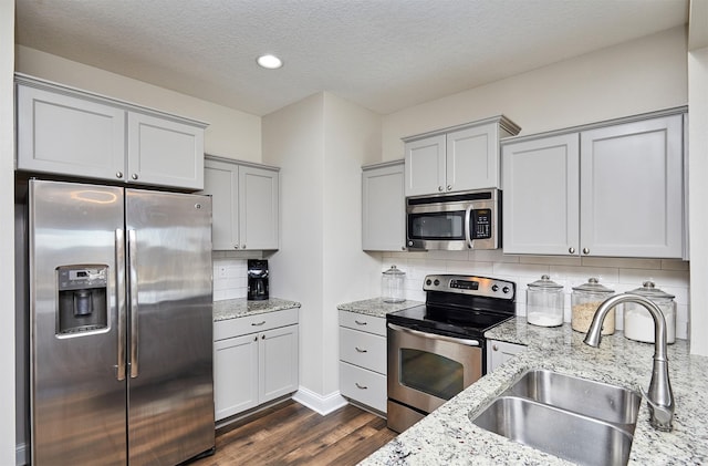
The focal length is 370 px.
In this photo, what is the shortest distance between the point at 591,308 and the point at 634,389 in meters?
0.92

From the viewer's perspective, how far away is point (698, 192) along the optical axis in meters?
1.79

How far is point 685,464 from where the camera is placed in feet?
2.95

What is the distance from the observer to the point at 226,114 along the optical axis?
3.45 meters

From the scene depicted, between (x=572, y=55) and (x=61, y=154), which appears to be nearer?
(x=61, y=154)

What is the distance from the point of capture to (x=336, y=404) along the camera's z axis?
3074mm

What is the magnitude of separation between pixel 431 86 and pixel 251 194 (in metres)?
1.78

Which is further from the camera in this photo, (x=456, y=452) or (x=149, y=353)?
(x=149, y=353)

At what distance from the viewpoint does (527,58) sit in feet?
8.28

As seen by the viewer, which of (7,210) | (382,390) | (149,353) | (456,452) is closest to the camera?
(456,452)

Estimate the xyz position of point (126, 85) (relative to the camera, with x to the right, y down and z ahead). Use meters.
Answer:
(-1.75, -1.13, 2.81)

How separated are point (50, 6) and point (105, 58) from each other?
560mm

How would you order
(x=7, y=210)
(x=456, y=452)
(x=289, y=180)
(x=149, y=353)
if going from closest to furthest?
1. (x=456, y=452)
2. (x=7, y=210)
3. (x=149, y=353)
4. (x=289, y=180)

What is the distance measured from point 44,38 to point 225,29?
1148 mm

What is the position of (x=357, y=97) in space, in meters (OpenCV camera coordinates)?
(0.03, -1.19, 3.21)

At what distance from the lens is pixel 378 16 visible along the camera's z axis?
206 cm

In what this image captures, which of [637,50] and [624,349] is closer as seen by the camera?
[624,349]

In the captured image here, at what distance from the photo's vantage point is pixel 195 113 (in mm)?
3230

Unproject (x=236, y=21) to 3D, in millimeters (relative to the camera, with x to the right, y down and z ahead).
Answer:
(-676, -1212, 2098)

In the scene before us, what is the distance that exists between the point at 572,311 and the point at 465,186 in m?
1.05

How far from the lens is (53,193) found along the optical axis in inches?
72.9

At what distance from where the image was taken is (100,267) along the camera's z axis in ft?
6.50

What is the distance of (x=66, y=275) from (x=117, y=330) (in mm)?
390
